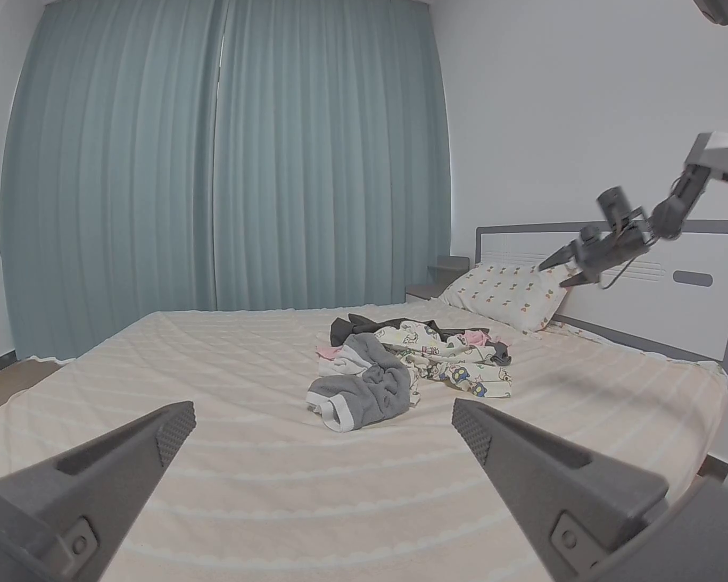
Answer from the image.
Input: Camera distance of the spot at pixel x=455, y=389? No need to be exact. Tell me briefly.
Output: The spot at pixel x=455, y=389 sits about 0.67 m away.
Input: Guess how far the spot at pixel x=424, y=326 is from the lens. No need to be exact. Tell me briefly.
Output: The spot at pixel x=424, y=326 sits about 0.81 m away.
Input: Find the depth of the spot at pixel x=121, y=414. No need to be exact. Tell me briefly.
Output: It's 0.42 m away.
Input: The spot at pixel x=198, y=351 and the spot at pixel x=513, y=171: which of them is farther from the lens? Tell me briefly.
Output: The spot at pixel x=513, y=171 is the farther one.
